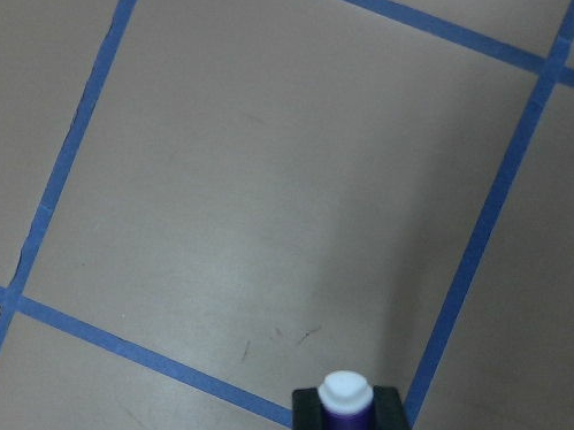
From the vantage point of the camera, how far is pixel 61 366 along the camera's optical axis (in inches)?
12.56

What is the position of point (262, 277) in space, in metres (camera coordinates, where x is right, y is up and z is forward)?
(-0.014, -0.037, 0.310)

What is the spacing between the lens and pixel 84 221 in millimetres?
319

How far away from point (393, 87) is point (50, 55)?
7.98 inches

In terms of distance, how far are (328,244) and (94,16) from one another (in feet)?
0.628

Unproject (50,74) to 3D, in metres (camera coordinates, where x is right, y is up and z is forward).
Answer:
(-0.140, 0.083, 0.322)

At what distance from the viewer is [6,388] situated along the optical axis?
1.056 feet

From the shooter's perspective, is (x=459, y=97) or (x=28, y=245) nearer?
(x=459, y=97)

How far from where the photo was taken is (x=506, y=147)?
299 mm

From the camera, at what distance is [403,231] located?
303 mm

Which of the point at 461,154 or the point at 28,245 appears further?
the point at 28,245

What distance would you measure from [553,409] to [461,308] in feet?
0.253

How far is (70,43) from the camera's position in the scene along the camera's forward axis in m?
0.321

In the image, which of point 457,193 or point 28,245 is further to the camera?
point 28,245

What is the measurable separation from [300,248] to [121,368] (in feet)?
0.419

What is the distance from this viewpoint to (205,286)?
0.313 metres

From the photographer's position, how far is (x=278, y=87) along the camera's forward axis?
31.1 centimetres

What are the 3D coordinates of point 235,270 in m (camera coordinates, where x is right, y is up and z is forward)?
(-0.030, -0.033, 0.311)

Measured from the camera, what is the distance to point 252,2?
313 millimetres

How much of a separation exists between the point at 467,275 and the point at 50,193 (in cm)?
24.8

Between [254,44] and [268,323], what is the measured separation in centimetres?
16.2
